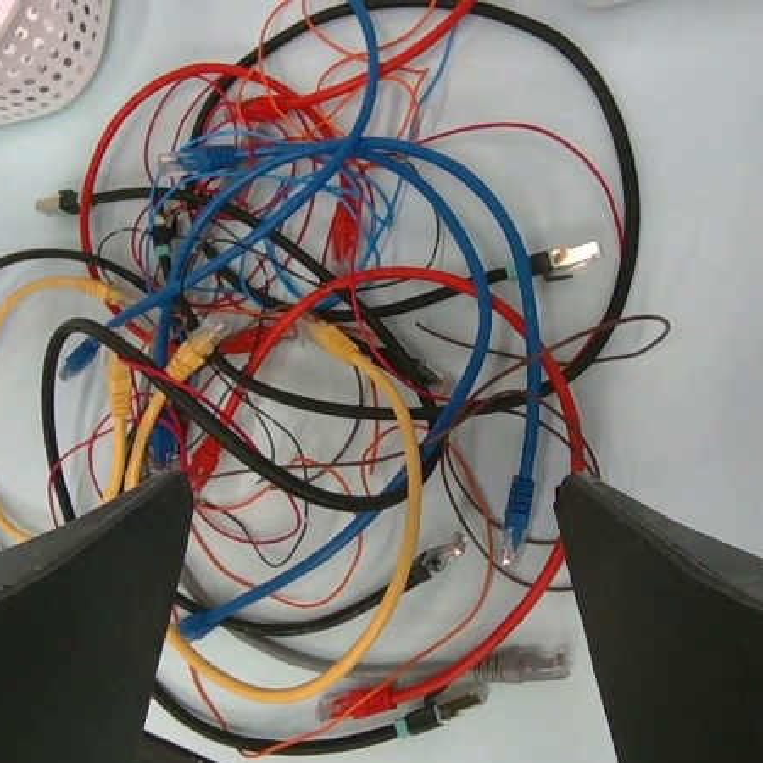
Counting only the direction the gripper points, the white perforated plastic basket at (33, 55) is ahead of the jaw tips by 31.5 cm.
To bring the tool in line with the white perforated plastic basket, nudge it left.
